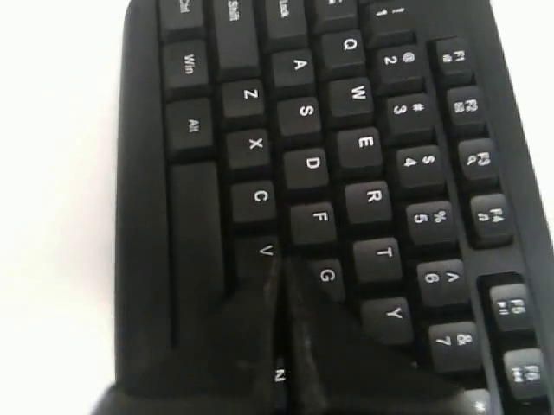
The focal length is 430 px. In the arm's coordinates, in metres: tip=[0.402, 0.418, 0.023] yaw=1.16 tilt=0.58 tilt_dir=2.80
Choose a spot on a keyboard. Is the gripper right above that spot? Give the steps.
Keyboard: pixel (343, 134)
Going straight down, the gripper lands at: (282, 306)
Error right in the image ≈ 0.021 m
Error up in the image ≈ 0.058 m
Image right, in the arm's axes = (cos(yaw), sin(yaw)) = (cos(1.16), sin(1.16)) = (0.399, 0.917)
Image up, in the arm's axes = (-sin(yaw), cos(yaw)) = (-0.917, 0.399)
Move = error right × image right + error up × image up = 0.021 × (0.399, 0.917) + 0.058 × (-0.917, 0.399) = (-0.045, 0.042) m
Target = tip + move = (0.402, 0.418) + (-0.045, 0.042) = (0.357, 0.460) m
Length of the move = √((-0.045)² + 0.042²) = 0.062 m
Lined up (within 0.02 m)? 0.062 ≥ 0.02, so no
